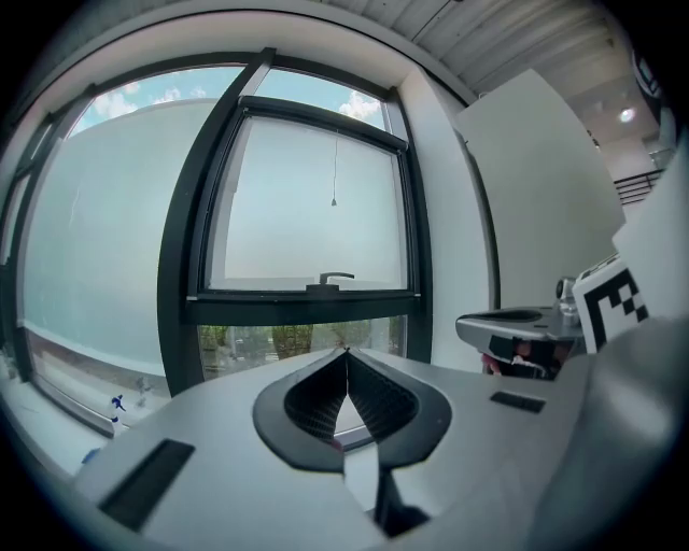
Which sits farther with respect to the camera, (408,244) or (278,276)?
(408,244)

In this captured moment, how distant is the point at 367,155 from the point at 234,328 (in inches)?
38.95

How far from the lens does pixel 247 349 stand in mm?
484

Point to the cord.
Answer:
(333, 201)

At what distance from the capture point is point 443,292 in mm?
620

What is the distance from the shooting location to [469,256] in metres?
0.511

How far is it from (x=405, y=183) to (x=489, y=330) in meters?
0.799

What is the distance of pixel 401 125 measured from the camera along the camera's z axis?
2.561 ft

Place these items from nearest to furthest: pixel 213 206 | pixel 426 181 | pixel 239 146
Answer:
1. pixel 213 206
2. pixel 239 146
3. pixel 426 181

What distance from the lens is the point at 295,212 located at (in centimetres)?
58.1

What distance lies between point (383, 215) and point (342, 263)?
32.3 cm

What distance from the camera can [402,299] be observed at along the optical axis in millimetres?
653

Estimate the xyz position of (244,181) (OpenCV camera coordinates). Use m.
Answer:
(-0.381, -0.345, 0.507)

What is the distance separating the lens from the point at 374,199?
0.733 m

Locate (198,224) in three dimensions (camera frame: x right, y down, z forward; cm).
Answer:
(-43.5, -14.3, 37.2)

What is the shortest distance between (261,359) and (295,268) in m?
0.355

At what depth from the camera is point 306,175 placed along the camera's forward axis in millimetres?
609
